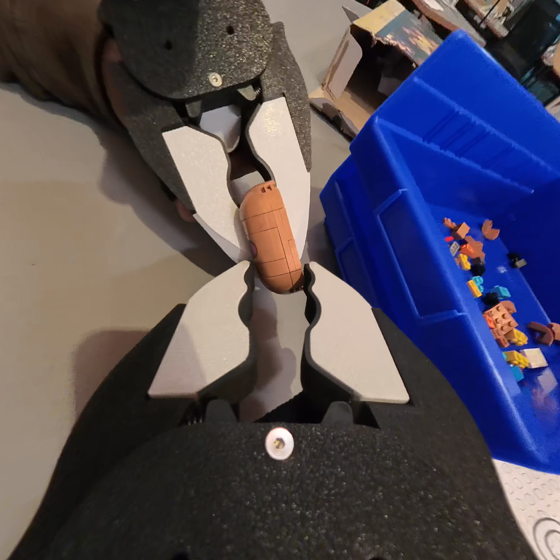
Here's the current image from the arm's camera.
1. What's the distance from my viewpoint to the open cardboard box at (357,60) in cm?
31.3
2. Which is the closer of the two, the point at (519,73) or the point at (189,19)?
point at (189,19)
3. Estimate the camera's range to the point at (509,136). Report lengths in cm.
20.0
4. Of the point at (150,558) and the point at (550,311), which one is farther from the camera?
point at (550,311)
5. Does the point at (316,197) sit beyond the 12 cm mark from the camera? Answer yes or no.
Yes
